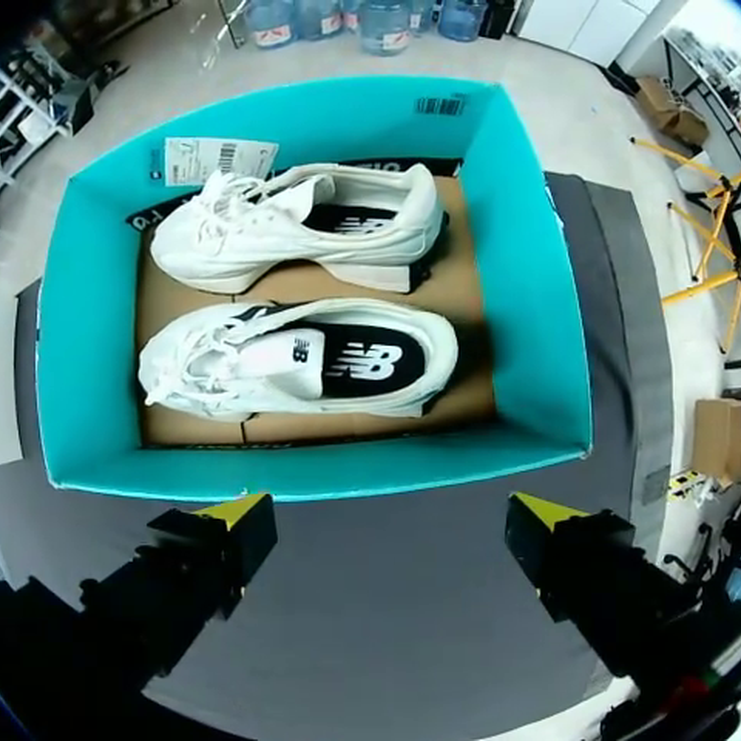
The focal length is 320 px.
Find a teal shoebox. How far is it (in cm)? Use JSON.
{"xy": [346, 119], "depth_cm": 20.5}
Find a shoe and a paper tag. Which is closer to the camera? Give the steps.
Shoe: at (332, 355), depth: about 26.0 cm
Paper tag: at (192, 158), depth: about 20.2 cm
Comparison: 20.2 < 26.0
Answer: paper tag
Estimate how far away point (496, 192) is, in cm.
22.8
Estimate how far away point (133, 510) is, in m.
0.291
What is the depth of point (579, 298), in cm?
32.6
